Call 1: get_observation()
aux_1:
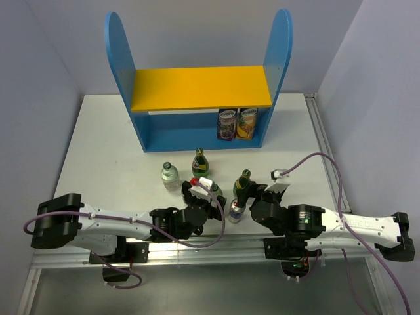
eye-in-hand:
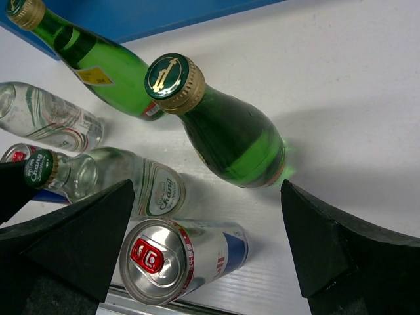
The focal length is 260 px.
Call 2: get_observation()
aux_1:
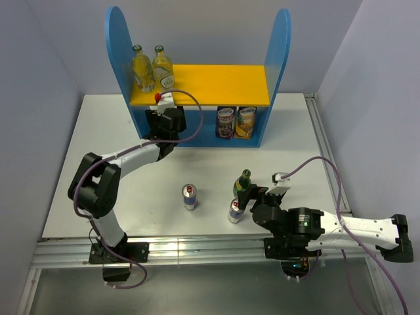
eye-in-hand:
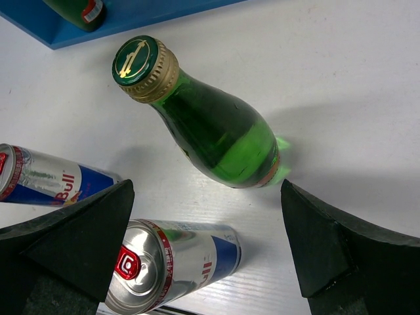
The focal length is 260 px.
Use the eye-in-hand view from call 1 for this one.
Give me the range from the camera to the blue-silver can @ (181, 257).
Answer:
156 mm
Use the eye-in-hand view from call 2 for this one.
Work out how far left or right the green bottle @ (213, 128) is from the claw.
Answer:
4 mm right
